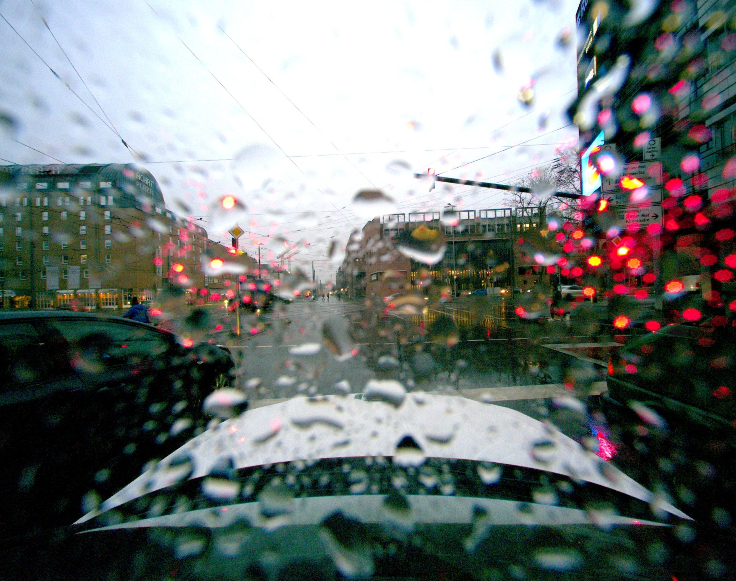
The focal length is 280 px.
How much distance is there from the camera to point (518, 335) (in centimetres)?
887

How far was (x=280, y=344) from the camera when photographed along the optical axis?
25.8 feet

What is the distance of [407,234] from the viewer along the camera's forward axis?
67.5 meters

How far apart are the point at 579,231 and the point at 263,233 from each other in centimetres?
1413

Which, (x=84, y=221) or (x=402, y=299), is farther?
(x=84, y=221)

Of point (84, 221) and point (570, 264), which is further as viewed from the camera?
point (84, 221)

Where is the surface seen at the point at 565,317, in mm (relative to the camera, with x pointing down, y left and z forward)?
(1416, -9510, 13621)

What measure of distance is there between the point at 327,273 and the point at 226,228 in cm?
4765

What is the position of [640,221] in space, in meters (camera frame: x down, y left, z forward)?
(-2.84, -11.45, 11.80)

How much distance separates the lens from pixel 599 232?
12443 mm

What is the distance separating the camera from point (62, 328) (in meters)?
1.98

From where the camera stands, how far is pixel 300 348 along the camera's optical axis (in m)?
7.45

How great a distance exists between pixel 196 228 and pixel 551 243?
614 inches

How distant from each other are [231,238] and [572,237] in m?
15.1

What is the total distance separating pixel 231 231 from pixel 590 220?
51.1ft

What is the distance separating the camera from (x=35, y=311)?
190 centimetres

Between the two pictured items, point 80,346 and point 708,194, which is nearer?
point 80,346

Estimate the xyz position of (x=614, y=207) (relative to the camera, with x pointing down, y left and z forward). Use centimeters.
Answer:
(-351, -1054, 1202)

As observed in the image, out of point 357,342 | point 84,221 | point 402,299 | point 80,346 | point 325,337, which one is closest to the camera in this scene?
point 80,346

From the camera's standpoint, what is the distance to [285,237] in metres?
11.1

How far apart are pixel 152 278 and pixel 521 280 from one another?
3196 inches

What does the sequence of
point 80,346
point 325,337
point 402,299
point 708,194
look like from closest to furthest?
point 80,346 < point 325,337 < point 708,194 < point 402,299

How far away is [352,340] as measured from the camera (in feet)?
28.4
